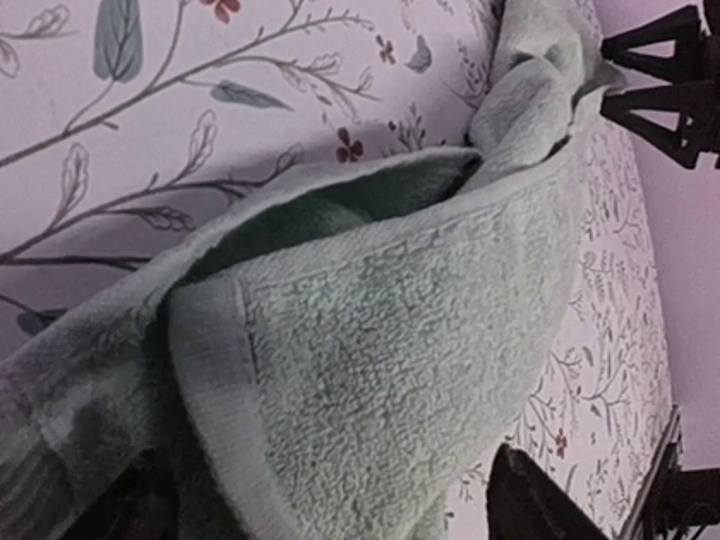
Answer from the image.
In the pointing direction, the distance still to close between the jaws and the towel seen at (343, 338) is 33 mm.
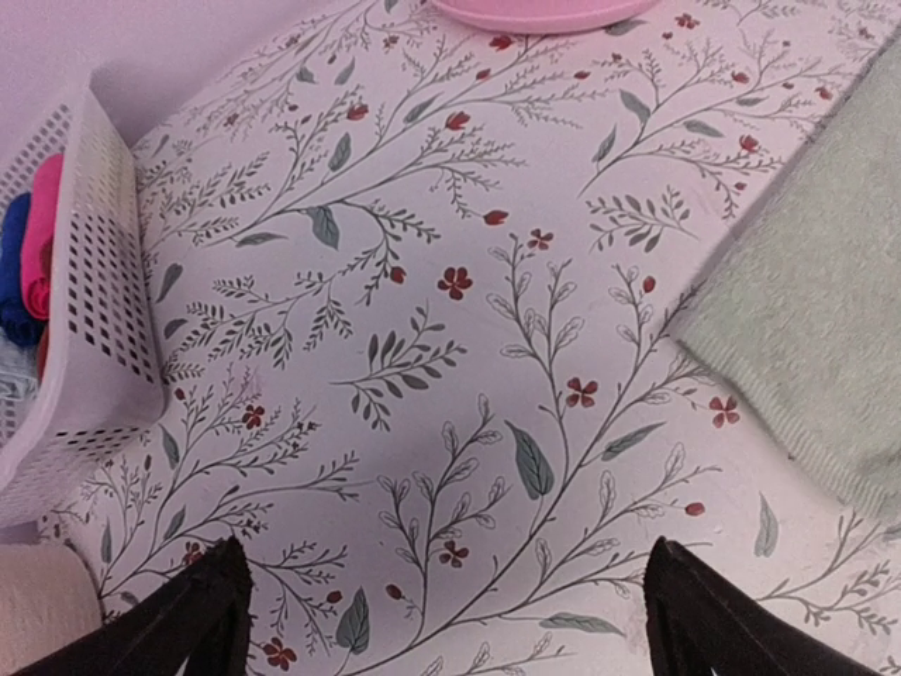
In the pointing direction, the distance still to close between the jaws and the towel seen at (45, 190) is 247 mm.
